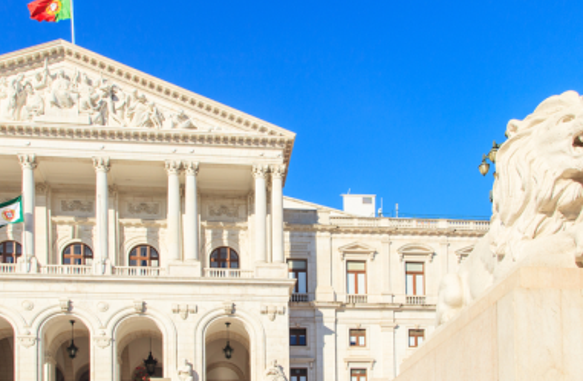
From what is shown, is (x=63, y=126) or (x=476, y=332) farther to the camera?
(x=63, y=126)

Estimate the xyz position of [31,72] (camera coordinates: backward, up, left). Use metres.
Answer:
(-41.76, 5.33, 11.76)

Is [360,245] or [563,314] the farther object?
[360,245]

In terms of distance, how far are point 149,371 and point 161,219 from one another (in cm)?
729

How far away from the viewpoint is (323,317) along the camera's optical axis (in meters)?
46.0

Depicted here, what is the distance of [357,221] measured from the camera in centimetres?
4801

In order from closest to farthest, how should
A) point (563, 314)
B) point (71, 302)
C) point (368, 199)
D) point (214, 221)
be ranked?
point (563, 314), point (71, 302), point (214, 221), point (368, 199)

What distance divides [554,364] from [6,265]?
37.3 metres

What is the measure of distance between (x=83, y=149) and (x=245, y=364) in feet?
44.2

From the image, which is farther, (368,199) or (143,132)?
(368,199)

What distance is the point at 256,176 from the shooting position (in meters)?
42.0

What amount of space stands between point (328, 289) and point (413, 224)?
19.1 feet

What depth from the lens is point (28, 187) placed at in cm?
3962

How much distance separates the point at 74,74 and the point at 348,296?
17228 mm

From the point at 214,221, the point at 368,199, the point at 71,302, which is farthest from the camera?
the point at 368,199

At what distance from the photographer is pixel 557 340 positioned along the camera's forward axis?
4624mm

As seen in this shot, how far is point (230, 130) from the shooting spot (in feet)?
138

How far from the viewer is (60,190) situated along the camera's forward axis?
4431cm

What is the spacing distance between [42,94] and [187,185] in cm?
773

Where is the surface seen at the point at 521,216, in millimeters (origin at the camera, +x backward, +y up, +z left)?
(-5561, -156, -1368)

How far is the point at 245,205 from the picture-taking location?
46.5 metres

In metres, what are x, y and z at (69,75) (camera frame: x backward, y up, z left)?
(-41.95, 5.21, 10.07)

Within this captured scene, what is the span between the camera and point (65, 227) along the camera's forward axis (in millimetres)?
43998
